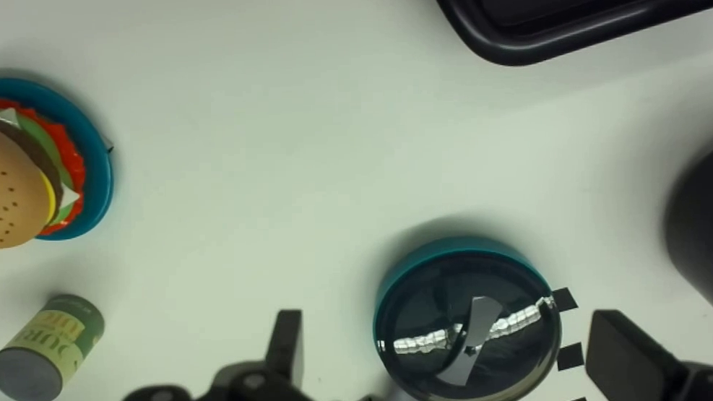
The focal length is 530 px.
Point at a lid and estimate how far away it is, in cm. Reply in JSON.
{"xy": [468, 314], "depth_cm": 32.0}
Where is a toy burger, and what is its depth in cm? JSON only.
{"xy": [11, 173], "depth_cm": 26.0}
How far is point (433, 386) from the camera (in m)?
0.34
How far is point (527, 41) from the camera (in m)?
0.25
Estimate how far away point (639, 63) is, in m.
0.28
